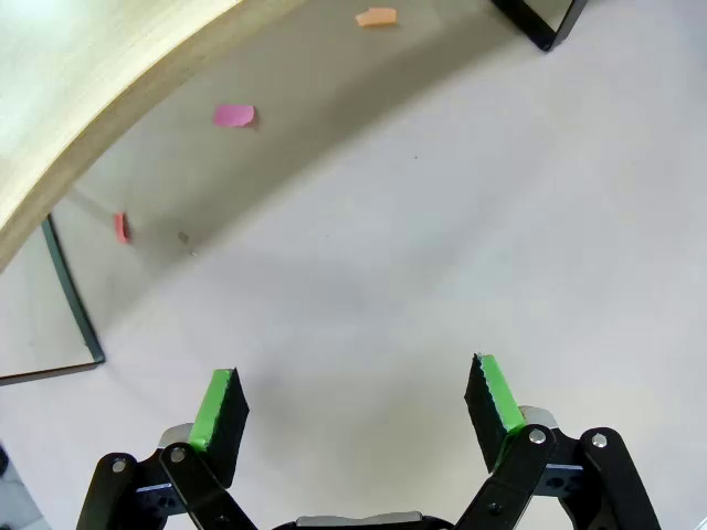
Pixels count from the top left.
Query: Estimate, in the real 3D scene, the distance from the surface at (614, 346) to the surface at (393, 274). In centimeters, please.
Result: 15.1 cm
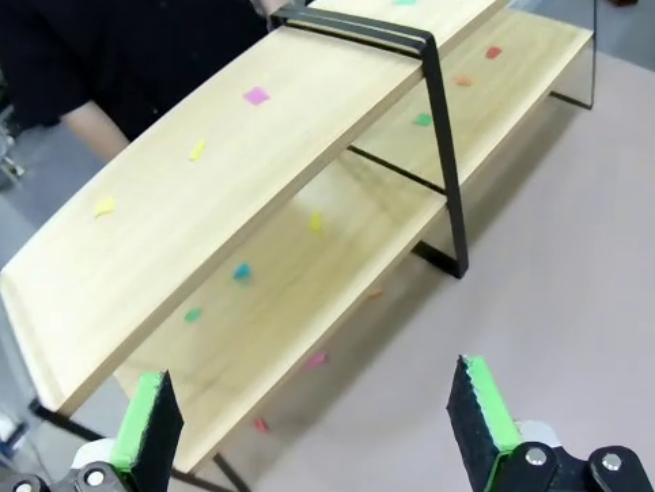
Query: Estimate, in the real 3D scene, the distance from the surface at (283, 339) to the surface at (650, 226). In centimeters, please.
Result: 53.2 cm
